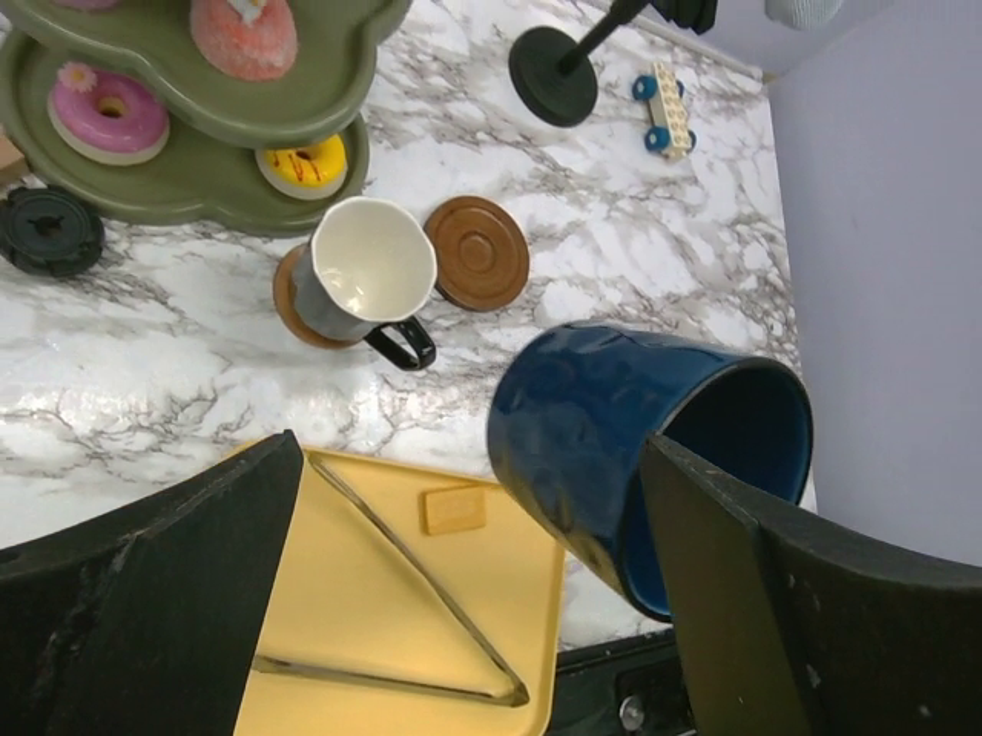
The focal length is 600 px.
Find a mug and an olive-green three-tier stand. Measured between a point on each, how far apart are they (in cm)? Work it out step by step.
Mug: at (577, 405), depth: about 19.1 cm
Olive-green three-tier stand: at (206, 177), depth: about 44.7 cm
Difference in the image plane: about 29.0 cm
Depth difference = 44.7 - 19.1 = 25.6 cm
Distance = sqrt(difference in the image plane^2 + depth difference^2) = sqrt(29.0^2 + 25.6^2) = 38.7 cm
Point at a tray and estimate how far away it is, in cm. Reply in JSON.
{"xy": [349, 604], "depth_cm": 45.6}
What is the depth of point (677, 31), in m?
0.780
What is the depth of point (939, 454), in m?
0.689
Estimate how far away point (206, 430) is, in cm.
42.9
